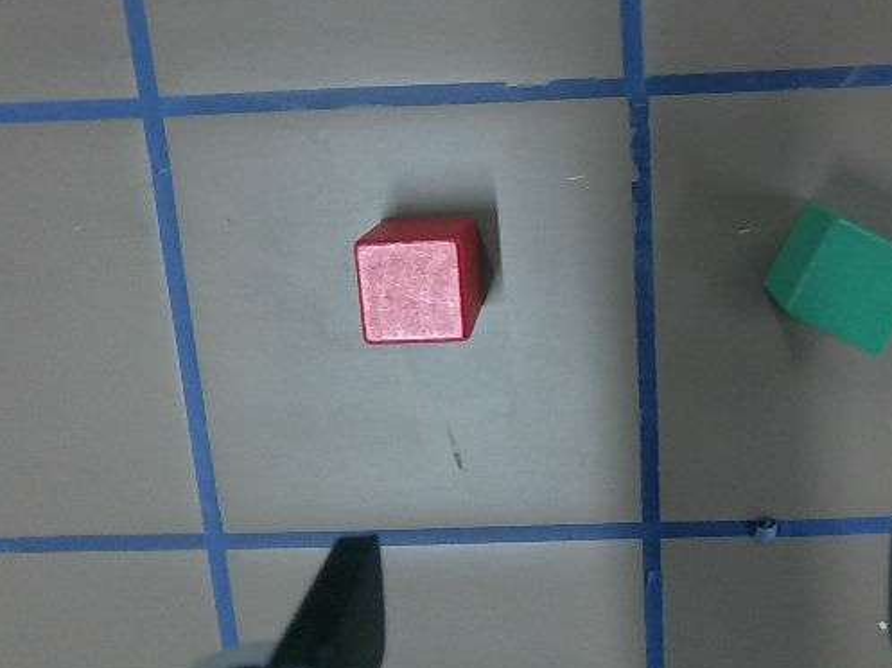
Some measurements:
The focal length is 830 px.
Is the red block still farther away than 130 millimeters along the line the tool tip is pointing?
Yep
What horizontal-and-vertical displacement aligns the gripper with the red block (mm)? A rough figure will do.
79 millimeters to the left; 27 millimeters up
